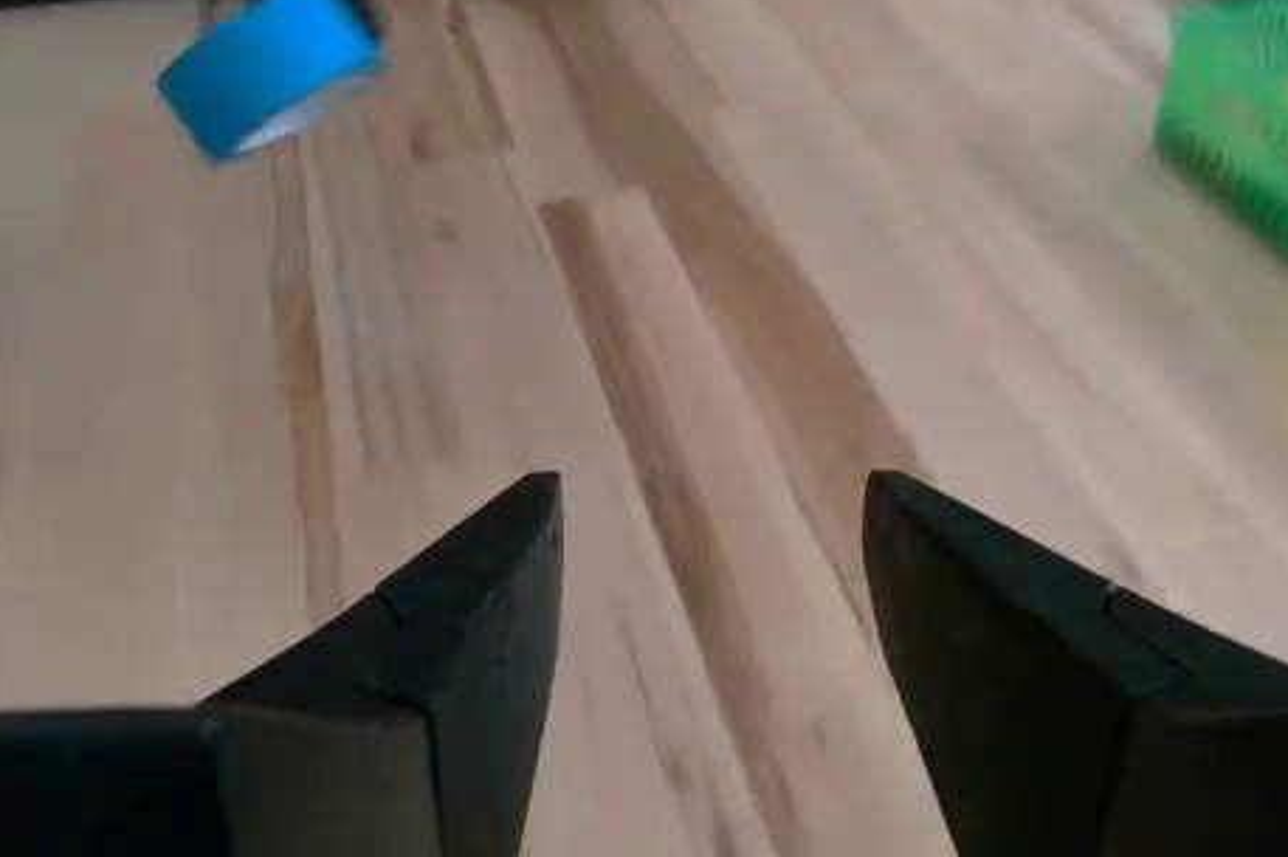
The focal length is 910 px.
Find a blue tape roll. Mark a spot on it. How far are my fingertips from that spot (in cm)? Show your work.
Where the fingertips would meet: pixel (728, 505), depth ≈ 10.9 cm
Blue tape roll: pixel (257, 77), depth ≈ 25.1 cm
Ahead = object depth - fingertip depth = 25.1 - 10.9 = 14.2 cm
Right of the fingertips ≈ -11.7 cm
Down from the fingertips ≈ -9.4 cm
Distance = √(ahead² + right² + down²) = √(14.2² + (-11.7)² + (-9.4)²) = 20.7 cm
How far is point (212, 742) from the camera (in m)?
0.03
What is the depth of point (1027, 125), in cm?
41.7
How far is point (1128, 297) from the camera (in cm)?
34.1
